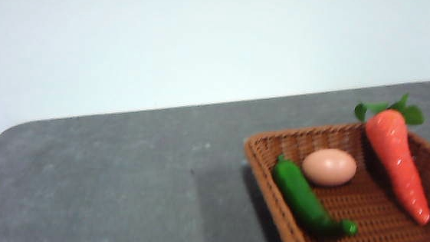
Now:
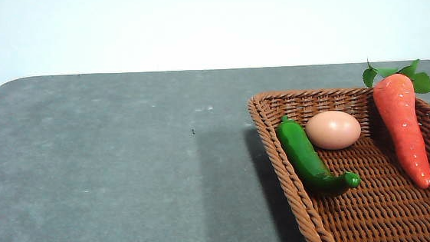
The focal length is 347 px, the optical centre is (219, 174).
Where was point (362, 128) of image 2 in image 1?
[359, 162]
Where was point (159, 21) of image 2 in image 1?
[155, 62]
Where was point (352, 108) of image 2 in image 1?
[347, 143]
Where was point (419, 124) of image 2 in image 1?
[414, 158]
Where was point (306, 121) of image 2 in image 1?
[303, 158]
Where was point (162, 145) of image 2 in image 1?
[162, 188]
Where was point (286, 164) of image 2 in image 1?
[284, 213]
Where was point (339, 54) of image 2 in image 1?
[331, 82]
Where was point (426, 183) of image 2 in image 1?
[424, 220]
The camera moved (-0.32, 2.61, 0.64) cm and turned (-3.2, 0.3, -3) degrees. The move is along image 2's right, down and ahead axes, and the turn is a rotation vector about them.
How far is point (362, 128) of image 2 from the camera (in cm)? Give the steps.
Same point in image 1: (359, 162)
Lens distortion: small
Corrected for the turn = (359, 162) rotated by (3.2, -0.3, 3) degrees = (358, 150)
Shift in y = 150 - 128 = 22 px
Pixels from centre = 150 - 174 = -24 px
Depth = (focal length × move down - pixels from centre × move ahead) / shift = (347 × 2.61 - (-24) × 0.64) / 22 = (905.67 - (-15.36)) / 22 = 921.03 / 22 = 41.9 cm
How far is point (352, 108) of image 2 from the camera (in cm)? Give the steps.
Same point in image 1: (347, 143)
Lens distortion: small
Corrected for the turn = (347, 143) rotated by (3.2, -0.3, 3) degrees = (348, 130)
Shift in y = 130 - 108 = 22 px
Pixels from centre = 130 - 174 = -44 px
Depth = (focal length × move down - pixels from centre × move ahead) / shift = (347 × 2.61 - (-44) × 0.64) / 22 = (905.67 - (-28.16)) / 22 = 933.83 / 22 = 42.4 cm
